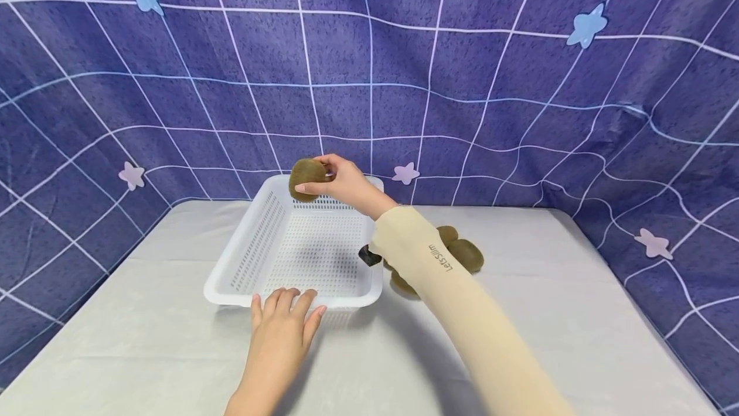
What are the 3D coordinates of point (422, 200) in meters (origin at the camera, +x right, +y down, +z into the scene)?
(0.132, -0.021, 0.692)

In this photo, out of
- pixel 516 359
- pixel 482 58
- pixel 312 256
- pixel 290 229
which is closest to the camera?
pixel 516 359

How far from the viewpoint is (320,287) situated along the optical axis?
1.741ft

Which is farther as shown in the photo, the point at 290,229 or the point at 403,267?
the point at 290,229

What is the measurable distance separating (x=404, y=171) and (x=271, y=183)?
0.295m

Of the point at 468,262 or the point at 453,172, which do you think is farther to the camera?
the point at 453,172

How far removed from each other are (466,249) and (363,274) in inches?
8.24

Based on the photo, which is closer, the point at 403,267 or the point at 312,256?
the point at 403,267

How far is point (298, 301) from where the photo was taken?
0.373m

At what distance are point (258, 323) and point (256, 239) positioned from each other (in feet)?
0.749

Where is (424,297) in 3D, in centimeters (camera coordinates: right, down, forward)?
(6.3, 11.5, 31.9)

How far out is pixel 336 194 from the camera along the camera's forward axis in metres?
0.383

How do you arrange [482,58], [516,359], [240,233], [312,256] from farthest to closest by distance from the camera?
[312,256] > [240,233] > [482,58] > [516,359]

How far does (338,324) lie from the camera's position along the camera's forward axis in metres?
0.473

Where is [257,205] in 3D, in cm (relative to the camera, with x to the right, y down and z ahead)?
(-22.7, -0.5, 57.5)

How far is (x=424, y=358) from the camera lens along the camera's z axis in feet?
1.431

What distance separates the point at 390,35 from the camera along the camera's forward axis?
415mm

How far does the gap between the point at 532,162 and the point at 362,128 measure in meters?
0.373

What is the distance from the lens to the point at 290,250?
60.6cm

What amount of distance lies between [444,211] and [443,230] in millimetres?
146

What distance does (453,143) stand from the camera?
57.6 centimetres

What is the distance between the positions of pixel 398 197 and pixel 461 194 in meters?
0.156

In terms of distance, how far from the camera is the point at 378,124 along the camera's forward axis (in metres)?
0.541
